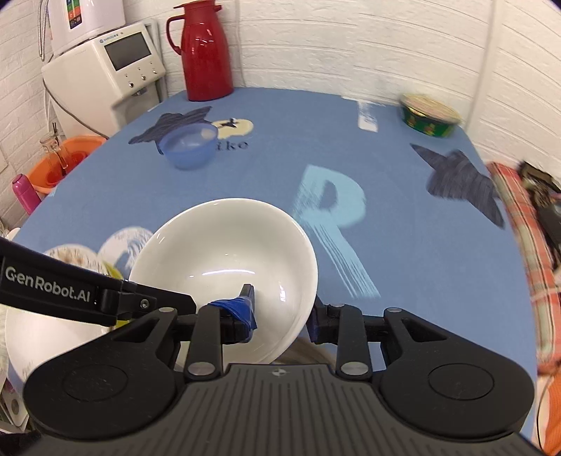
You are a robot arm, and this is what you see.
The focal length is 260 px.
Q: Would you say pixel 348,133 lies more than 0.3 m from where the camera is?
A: yes
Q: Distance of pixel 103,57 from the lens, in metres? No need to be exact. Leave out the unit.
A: 0.48
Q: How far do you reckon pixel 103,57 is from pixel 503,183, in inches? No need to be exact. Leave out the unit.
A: 46
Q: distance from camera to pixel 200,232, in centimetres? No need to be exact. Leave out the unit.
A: 16
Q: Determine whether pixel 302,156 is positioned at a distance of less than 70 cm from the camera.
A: yes
